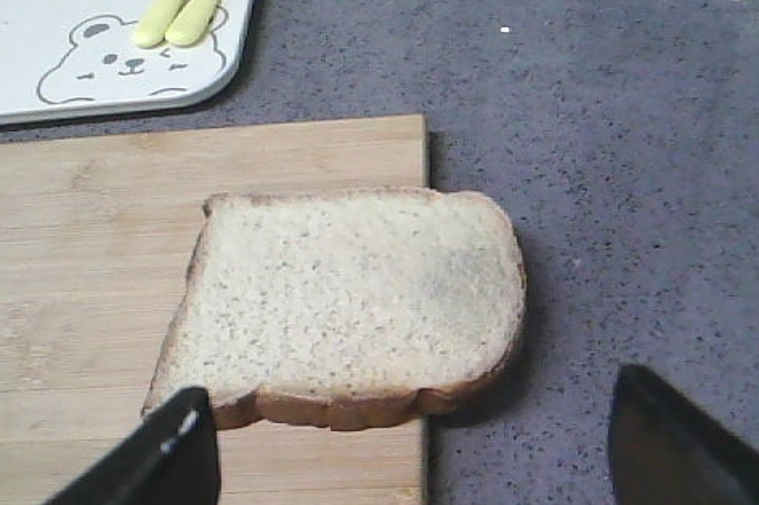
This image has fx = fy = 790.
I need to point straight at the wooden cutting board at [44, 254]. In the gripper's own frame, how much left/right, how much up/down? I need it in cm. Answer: 17.3 cm left, 7.4 cm down
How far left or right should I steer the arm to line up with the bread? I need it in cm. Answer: 2.4 cm left
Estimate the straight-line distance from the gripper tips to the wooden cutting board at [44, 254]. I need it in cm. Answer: Approximately 30.7 cm
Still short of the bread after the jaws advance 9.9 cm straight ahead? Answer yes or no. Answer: Yes
